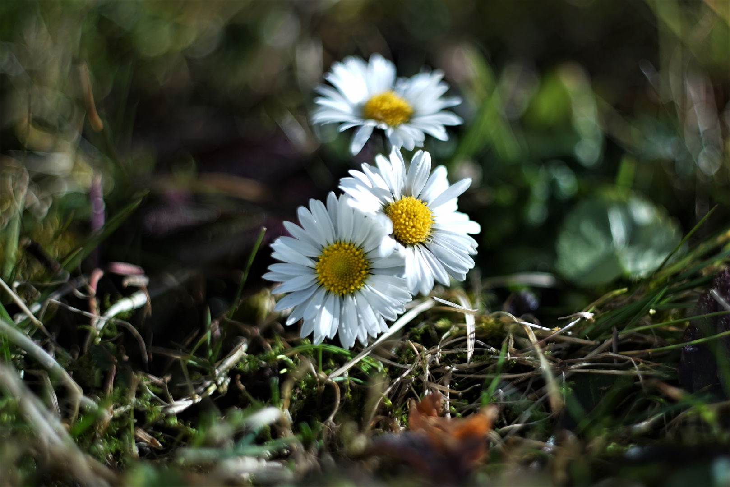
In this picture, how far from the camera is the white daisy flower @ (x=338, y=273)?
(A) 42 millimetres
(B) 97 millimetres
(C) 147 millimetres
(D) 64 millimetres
(B)
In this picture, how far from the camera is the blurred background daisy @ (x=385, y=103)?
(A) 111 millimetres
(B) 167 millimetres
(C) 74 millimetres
(A)
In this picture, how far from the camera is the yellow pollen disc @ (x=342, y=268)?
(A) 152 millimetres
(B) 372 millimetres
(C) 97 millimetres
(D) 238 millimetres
(C)
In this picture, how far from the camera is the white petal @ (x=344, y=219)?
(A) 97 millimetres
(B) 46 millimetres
(A)
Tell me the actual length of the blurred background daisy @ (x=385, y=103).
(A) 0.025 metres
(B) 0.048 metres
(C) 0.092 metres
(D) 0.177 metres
(A)
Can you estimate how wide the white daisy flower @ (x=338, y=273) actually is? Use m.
0.022 metres
